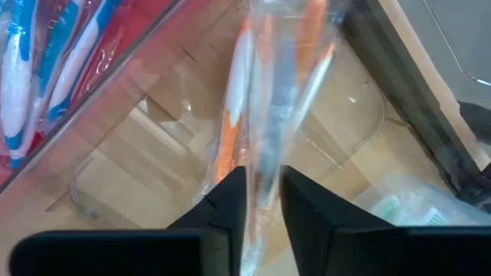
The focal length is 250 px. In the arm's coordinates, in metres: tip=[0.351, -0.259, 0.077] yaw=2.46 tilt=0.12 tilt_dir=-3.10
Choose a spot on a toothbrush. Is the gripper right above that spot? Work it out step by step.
Toothbrush: at (72, 71)
Where the gripper would land: (253, 142)
Error right in the image ≈ -0.106 m
Error up in the image ≈ 0.044 m
Image right, in the arm's axes = (cos(yaw), sin(yaw)) = (cos(2.46), sin(2.46)) = (-0.777, 0.630)
Image up, in the arm's axes = (-sin(yaw), cos(yaw)) = (-0.630, -0.777)
Move = error right · image right + error up · image up = -0.106 · (-0.777, 0.630) + 0.044 · (-0.630, -0.777) = (0.055, -0.101) m
New position = tip + move = (0.351, -0.259) + (0.055, -0.101) = (0.406, -0.360) m
Distance to move = √(0.055² + (-0.101)²) = 0.115 m
Lined up (within 0.02 m)? 0.115 ≥ 0.02, so no
